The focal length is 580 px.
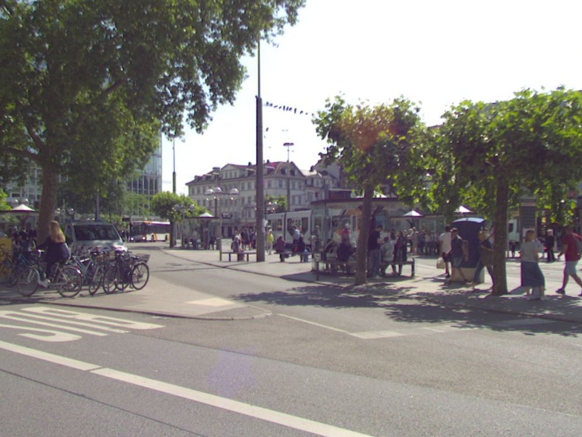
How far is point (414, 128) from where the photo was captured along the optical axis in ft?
57.1

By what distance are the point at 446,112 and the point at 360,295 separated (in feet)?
17.2

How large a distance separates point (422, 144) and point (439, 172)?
988 millimetres

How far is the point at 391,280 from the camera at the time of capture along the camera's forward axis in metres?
20.3

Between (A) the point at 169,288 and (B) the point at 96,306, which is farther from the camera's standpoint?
(A) the point at 169,288

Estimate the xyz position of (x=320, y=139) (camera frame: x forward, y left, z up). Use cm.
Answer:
(1869, -91, 243)

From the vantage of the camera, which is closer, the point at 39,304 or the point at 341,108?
the point at 39,304

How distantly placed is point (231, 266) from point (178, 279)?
696cm

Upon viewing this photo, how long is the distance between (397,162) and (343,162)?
2.21 metres

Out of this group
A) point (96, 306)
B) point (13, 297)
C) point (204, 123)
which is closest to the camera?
point (96, 306)

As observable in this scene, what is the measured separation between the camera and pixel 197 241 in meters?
50.0

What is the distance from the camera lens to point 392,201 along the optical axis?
2077 centimetres

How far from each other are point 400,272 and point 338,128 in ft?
20.2

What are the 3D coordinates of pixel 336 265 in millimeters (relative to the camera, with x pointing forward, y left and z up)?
(21422, -1645, -1645)

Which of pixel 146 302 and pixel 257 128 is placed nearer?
pixel 146 302

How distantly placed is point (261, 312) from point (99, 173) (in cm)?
1499

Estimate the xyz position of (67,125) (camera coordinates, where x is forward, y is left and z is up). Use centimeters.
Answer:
(2137, 850, 343)

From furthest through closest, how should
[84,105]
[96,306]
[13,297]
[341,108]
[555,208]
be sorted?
[84,105], [341,108], [555,208], [13,297], [96,306]

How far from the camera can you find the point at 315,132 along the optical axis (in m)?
18.1

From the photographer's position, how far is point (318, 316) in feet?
36.8

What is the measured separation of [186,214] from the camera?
5215cm

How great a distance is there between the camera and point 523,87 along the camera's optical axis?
14.7 meters

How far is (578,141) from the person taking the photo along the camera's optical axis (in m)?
13.0
